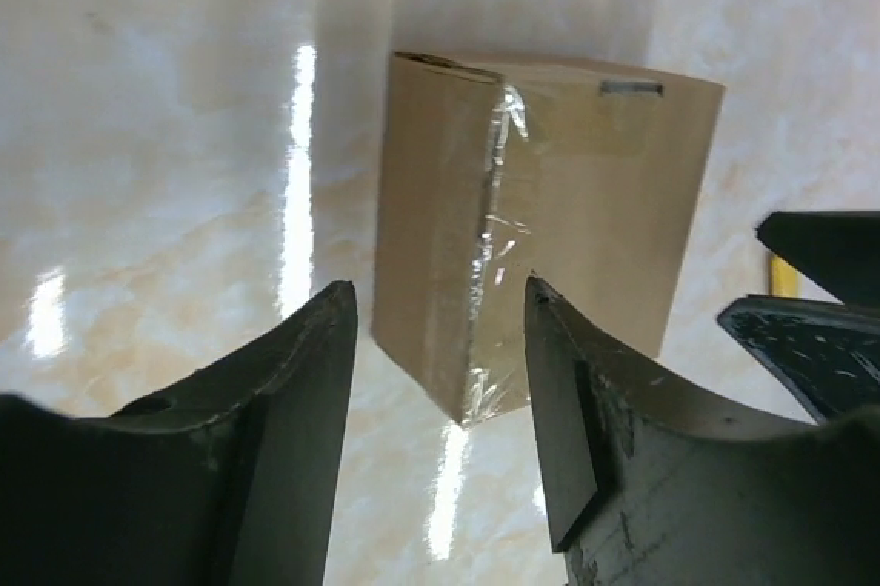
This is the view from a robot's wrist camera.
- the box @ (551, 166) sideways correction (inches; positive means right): 1.3
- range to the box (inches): 6.9
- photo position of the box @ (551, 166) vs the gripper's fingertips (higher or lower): higher
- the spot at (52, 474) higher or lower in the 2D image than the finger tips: lower
